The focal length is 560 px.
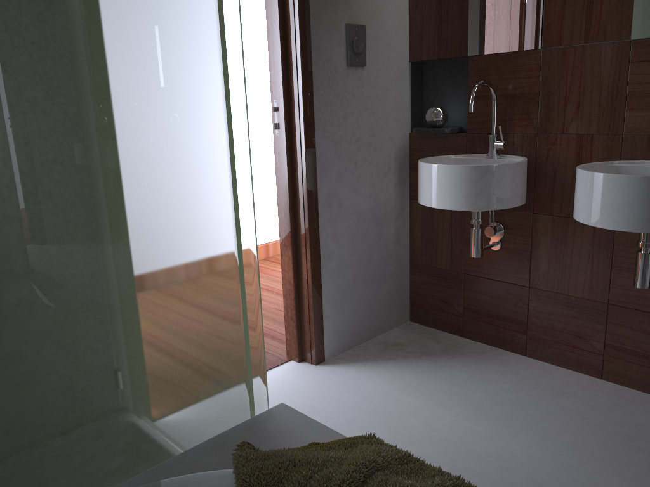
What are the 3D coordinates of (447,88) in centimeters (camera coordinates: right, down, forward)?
(56, -72, 259)

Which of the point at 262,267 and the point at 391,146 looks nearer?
the point at 391,146

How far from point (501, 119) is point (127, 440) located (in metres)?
1.89

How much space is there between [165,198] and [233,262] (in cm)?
20

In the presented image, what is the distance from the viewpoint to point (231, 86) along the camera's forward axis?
107 centimetres

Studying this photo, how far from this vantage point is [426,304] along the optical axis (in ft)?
9.14

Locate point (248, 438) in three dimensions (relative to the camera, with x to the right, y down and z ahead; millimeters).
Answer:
(-155, 395, 1139)

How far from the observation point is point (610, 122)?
2.01 meters

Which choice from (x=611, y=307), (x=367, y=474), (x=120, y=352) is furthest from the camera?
(x=611, y=307)

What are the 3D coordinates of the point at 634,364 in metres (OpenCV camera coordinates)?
(1.16, 0.46, 2.12)

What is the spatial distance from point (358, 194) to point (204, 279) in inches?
57.4

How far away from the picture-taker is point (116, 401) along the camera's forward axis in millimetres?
1003

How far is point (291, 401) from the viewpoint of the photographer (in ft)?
7.08

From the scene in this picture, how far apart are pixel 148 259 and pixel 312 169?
52.0 inches

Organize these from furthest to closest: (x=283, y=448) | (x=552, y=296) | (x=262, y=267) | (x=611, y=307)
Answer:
(x=262, y=267), (x=552, y=296), (x=611, y=307), (x=283, y=448)

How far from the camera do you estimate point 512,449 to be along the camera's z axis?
5.94ft

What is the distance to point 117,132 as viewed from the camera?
0.93m

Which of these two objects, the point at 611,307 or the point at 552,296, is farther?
the point at 552,296

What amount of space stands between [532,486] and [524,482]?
0.08 ft

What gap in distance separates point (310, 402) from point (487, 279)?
970 millimetres

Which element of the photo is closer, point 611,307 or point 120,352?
point 120,352

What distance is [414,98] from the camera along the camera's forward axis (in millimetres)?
2646

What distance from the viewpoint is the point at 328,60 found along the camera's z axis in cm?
224
